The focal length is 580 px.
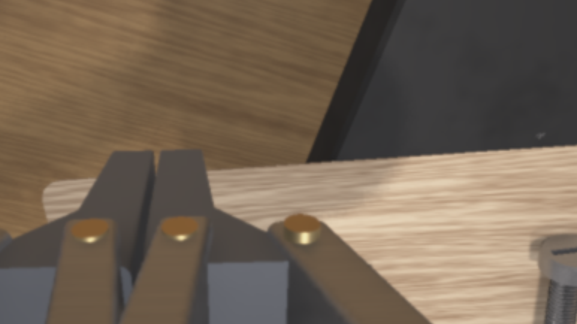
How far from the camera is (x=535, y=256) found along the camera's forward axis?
0.259m

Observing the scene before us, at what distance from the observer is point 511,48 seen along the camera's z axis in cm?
21.1

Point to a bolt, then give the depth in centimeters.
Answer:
(564,297), 25.0 centimeters

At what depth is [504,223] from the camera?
0.248m

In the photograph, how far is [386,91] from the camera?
0.700 feet
